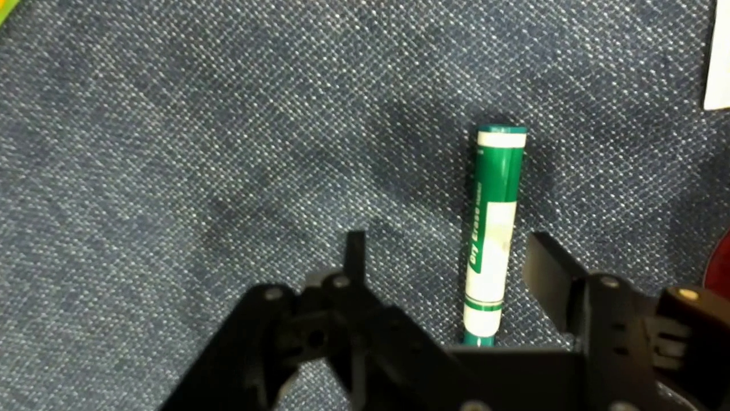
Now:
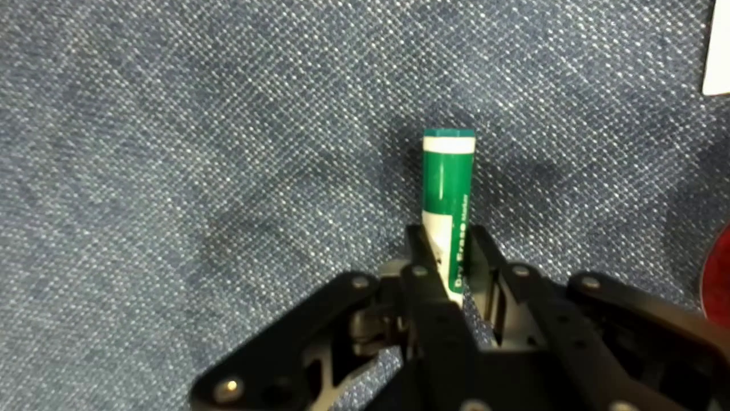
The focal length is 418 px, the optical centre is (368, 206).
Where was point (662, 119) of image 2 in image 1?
[665, 132]
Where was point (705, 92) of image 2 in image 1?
[705, 107]
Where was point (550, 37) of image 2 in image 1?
[559, 57]
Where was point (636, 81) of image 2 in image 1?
[641, 98]
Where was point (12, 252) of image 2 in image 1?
[42, 267]
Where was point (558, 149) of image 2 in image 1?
[566, 162]
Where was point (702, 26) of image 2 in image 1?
[703, 44]
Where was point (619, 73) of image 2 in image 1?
[625, 90]
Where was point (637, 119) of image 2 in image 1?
[642, 133]
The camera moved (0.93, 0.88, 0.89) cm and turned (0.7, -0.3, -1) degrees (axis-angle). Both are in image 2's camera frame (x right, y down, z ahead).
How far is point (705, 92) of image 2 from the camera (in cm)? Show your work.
In image 1: (705, 107)
Lens distortion: small
Corrected for the turn = (705, 107) rotated by (-0.7, 0.3, 1) degrees = (709, 118)
Parallax in y = 118 - 92 = 26 px
Pixels from centre = 118 - 206 = -88 px
Depth = (focal length · move down - pixels from centre · move ahead) / parallax = (418 · 0.88 - (-88) · 0.89) / 26 = (367.84 - (-78.32)) / 26 = 446.16 / 26 = 17.2 cm
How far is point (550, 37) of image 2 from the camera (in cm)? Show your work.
In image 1: (559, 57)
Lens distortion: small
Corrected for the turn = (559, 57) rotated by (-0.7, 0.3, 1) degrees = (563, 66)
Parallax in y = 66 - 37 = 29 px
Pixels from centre = 66 - 206 = -140 px
Depth = (focal length · move down - pixels from centre · move ahead) / parallax = (418 · 0.88 - (-140) · 0.89) / 29 = (367.84 - (-124.6)) / 29 = 492.44 / 29 = 17.0 cm
